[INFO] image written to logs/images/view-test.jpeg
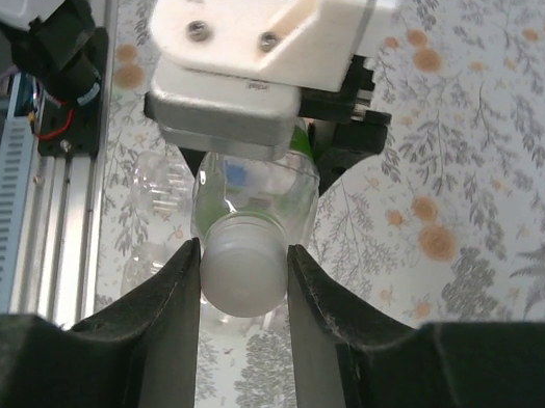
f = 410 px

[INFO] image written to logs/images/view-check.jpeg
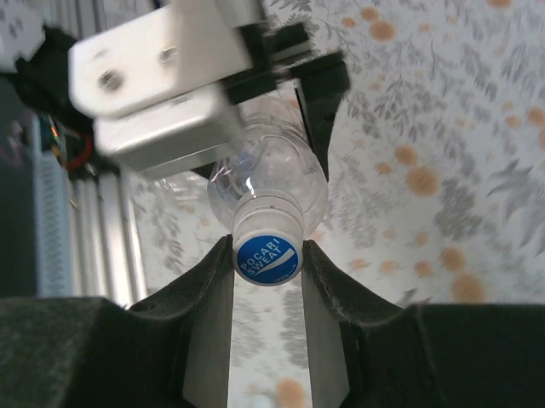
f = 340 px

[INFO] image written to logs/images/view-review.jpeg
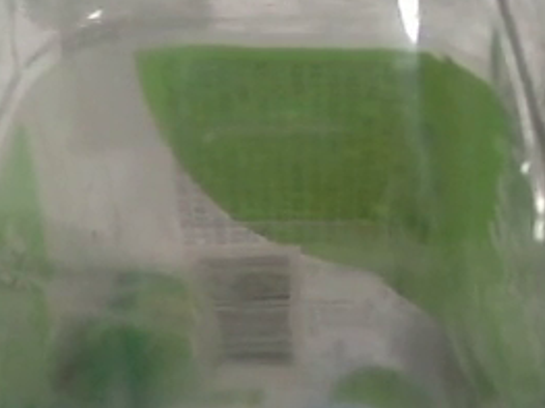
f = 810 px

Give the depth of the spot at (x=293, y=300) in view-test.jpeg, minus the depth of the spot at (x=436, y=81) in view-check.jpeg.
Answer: -363 mm
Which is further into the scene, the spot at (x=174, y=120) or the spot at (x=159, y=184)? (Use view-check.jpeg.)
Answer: The spot at (x=159, y=184)
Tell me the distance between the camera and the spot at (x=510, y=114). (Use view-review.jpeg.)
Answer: 318 mm
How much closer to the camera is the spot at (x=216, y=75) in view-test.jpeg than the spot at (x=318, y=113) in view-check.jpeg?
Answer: 66 mm
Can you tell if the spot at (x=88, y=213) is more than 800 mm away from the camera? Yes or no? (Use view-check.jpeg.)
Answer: No
